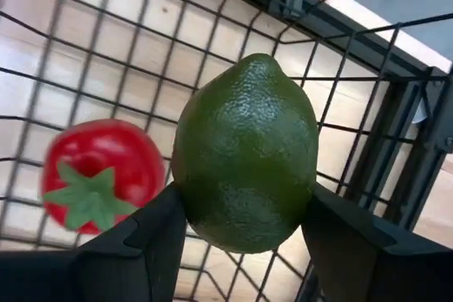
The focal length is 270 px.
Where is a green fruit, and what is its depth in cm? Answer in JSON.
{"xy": [246, 151], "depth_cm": 8.0}
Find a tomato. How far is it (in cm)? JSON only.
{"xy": [104, 173], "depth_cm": 13.3}
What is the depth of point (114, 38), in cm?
19.0
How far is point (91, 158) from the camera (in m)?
0.14
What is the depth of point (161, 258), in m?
0.07
